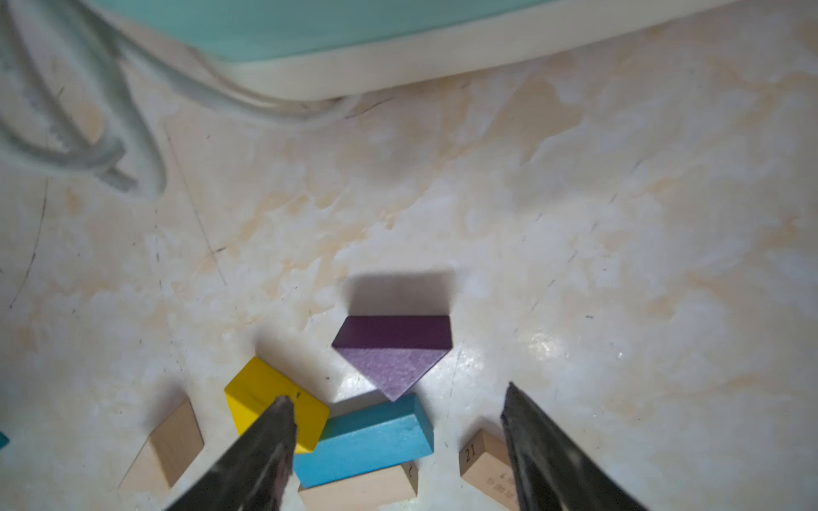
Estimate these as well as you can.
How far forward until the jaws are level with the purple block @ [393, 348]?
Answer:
1.5 inches more.
